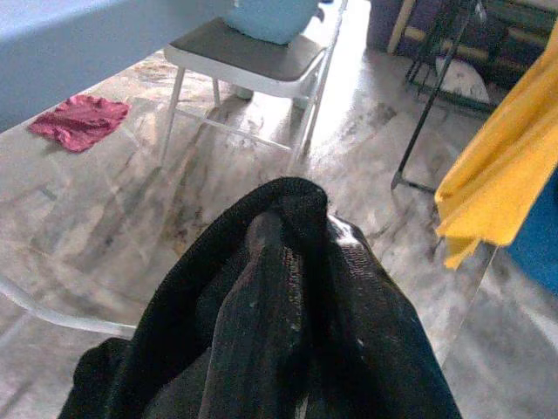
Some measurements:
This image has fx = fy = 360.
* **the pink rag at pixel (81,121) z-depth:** 114.2 centimeters
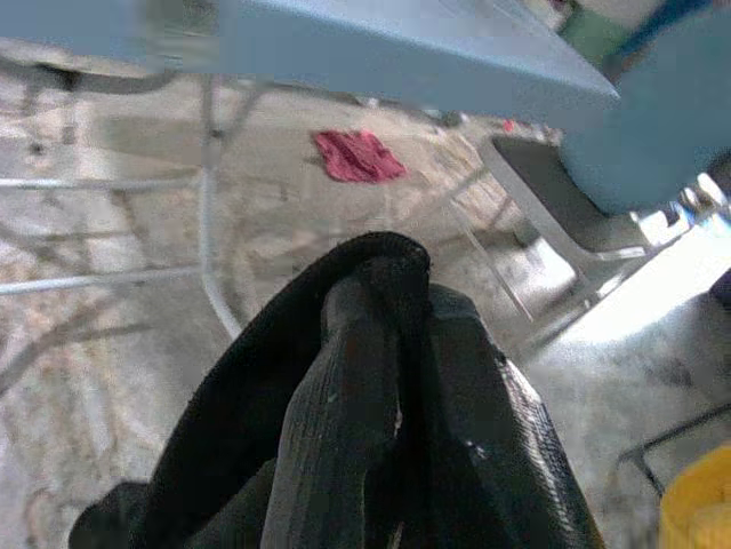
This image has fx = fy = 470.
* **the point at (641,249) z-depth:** 96.7 centimeters
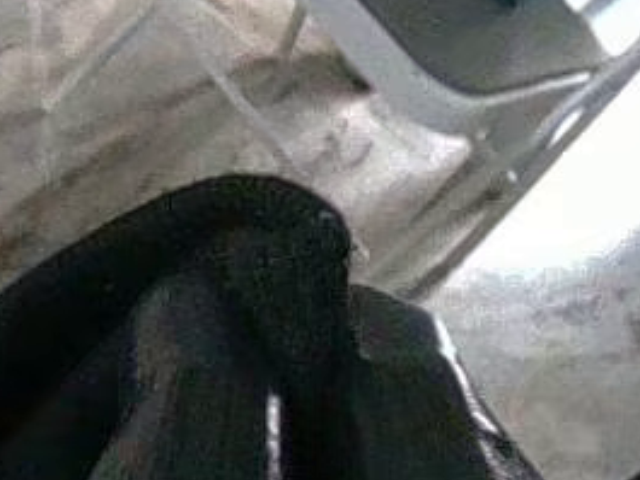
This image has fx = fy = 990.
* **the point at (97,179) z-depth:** 108.6 centimeters
